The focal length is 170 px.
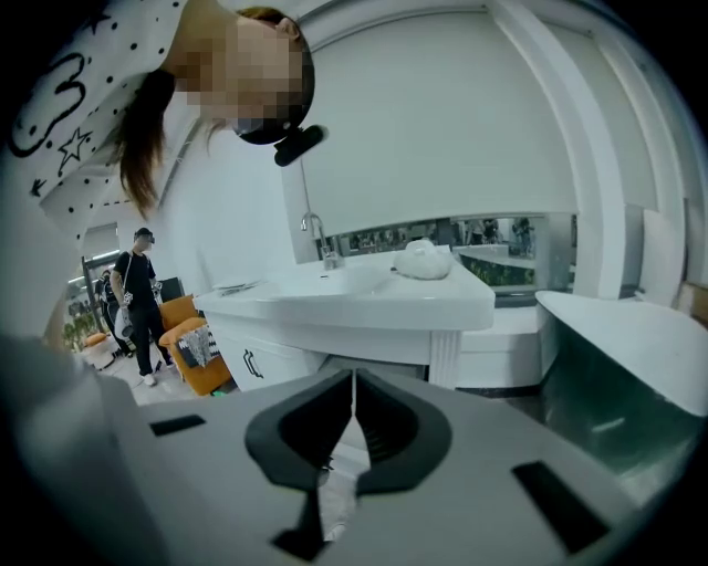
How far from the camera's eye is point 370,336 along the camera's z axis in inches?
11.53

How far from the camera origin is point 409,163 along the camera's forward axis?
0.699 meters

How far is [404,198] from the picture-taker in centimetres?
76.4

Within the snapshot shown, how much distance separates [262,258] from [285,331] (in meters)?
0.828

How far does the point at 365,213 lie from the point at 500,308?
0.946 meters

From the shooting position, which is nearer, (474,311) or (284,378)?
(474,311)

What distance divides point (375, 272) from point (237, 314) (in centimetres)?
44.7

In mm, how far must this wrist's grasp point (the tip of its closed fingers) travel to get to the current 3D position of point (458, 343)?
215

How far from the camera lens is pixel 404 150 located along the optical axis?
68.8cm

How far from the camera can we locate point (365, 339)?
0.299 metres

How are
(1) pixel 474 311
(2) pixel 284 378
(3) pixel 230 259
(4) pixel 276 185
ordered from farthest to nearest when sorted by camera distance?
1. (3) pixel 230 259
2. (4) pixel 276 185
3. (2) pixel 284 378
4. (1) pixel 474 311

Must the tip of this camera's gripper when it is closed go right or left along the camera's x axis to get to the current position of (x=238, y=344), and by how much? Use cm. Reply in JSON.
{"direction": "left", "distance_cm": 44.1}

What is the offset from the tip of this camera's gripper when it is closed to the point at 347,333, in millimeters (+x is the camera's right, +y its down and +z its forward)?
(-9, 40, 203)

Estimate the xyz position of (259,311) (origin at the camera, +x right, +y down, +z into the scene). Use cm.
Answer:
(-22.0, 6.1, 34.6)

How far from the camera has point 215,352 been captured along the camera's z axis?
2.714ft

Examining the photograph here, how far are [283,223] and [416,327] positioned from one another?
91.3 centimetres

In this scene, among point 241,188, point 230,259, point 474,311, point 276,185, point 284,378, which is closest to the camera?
point 474,311

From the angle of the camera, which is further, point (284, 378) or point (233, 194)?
point (233, 194)

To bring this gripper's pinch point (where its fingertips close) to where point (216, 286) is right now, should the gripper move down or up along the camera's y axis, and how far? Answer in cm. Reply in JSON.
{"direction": "up", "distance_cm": 4.2}

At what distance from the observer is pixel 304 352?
389 mm

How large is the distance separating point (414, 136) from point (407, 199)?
1.101 ft

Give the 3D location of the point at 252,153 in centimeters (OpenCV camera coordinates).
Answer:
(-68.2, -86.6, 82.8)

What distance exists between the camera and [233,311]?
401mm

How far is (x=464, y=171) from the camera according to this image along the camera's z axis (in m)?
0.617

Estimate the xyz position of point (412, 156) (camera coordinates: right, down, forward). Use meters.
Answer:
(0.274, -0.632, 0.684)

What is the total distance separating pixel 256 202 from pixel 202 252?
1168mm

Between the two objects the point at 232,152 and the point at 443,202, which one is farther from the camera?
the point at 232,152
